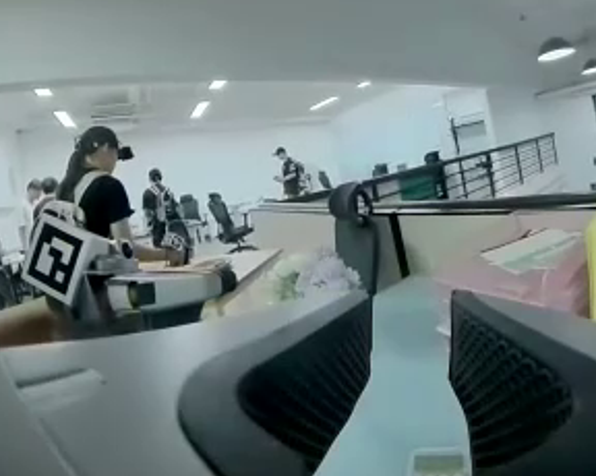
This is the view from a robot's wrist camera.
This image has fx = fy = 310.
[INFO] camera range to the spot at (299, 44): 274 cm
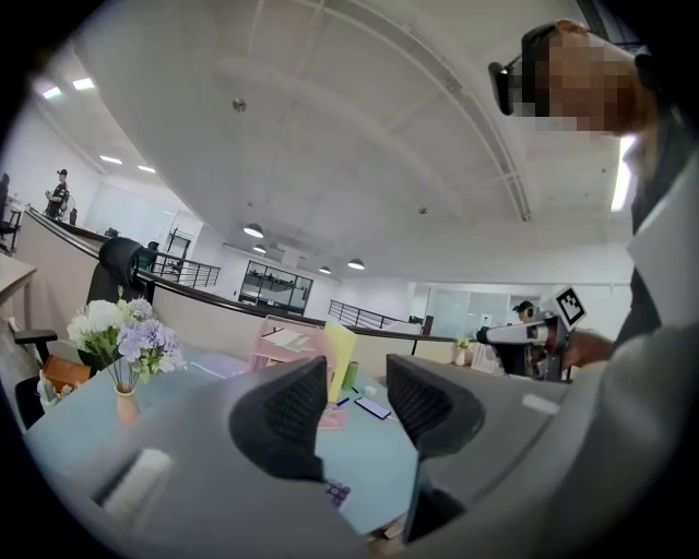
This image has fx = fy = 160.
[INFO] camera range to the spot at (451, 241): 376 cm
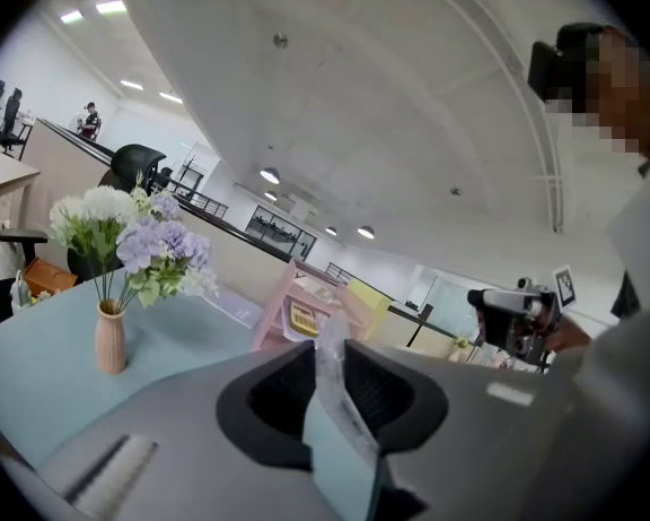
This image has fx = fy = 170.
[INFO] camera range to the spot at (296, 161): 471 cm
